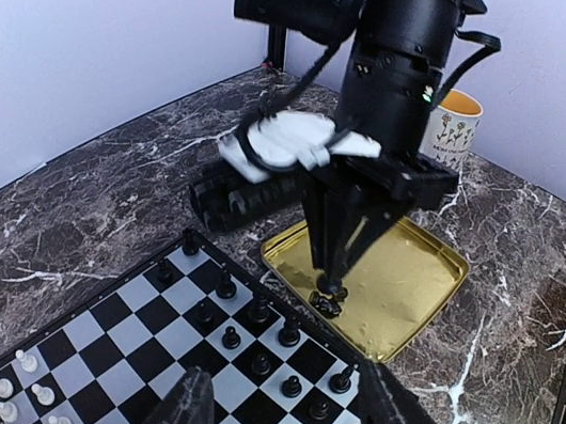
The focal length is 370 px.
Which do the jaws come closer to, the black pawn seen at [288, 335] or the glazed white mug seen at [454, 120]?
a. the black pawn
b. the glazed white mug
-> a
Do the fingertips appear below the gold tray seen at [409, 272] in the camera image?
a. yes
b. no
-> a
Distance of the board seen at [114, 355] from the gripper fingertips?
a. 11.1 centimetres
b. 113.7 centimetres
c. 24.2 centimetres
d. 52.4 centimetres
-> c
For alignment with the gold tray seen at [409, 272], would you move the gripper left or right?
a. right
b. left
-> a
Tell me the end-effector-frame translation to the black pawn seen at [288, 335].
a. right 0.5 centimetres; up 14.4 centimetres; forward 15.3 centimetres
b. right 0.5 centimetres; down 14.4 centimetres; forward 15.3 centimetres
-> b
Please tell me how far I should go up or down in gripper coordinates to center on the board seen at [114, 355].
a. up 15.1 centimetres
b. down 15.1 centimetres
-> b
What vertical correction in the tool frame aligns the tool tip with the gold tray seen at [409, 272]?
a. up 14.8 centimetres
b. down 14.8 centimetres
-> b
